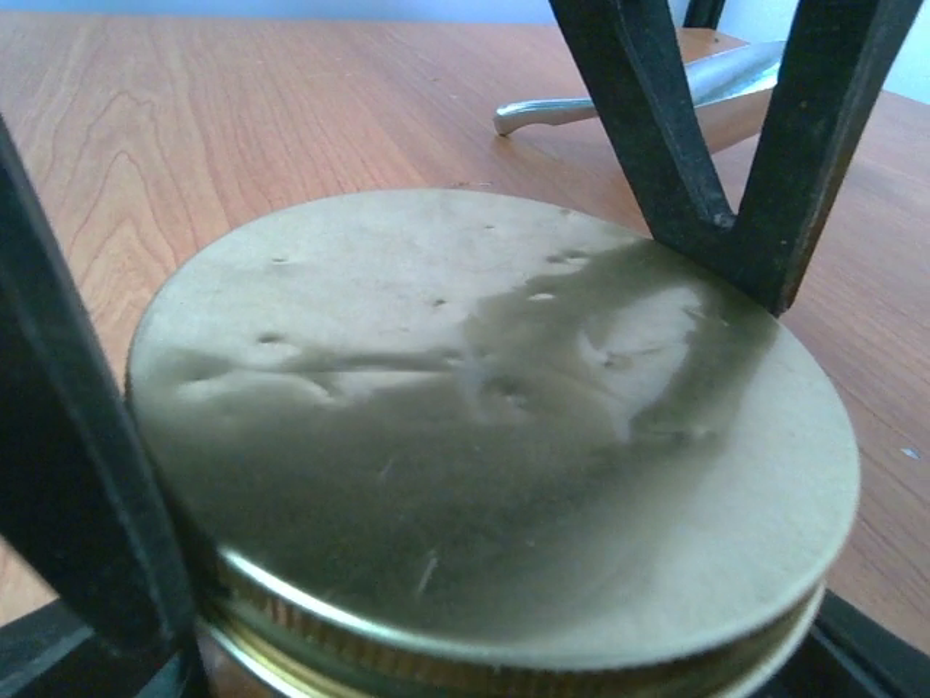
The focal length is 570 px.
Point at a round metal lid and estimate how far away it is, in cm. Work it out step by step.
Location: (480, 428)
Endpoints: (129, 377), (858, 482)
Size in the image = sqrt((858 - 129)^2 + (482 - 377)^2) = 737 px
Physical size: about 7.5 cm
Depth = focal length * physical size / size in the image = 570 * 7.5 / 737 = 5.8 cm
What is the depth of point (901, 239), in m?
0.261
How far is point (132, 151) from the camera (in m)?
0.257
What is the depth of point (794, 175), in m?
0.076
